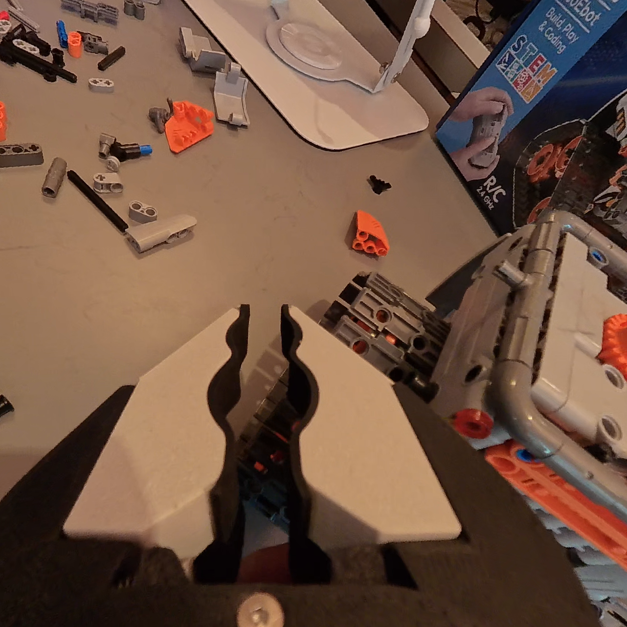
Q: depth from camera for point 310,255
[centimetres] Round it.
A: Maybe 26 centimetres.
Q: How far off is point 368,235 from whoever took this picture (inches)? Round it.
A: It's roughly 11 inches from the lens.
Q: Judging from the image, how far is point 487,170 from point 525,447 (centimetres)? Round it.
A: Roughly 32 centimetres in a straight line.
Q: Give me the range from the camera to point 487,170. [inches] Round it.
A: It's roughly 14 inches from the lens.
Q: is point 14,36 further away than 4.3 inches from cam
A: yes
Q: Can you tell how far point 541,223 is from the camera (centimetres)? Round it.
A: 15 centimetres.
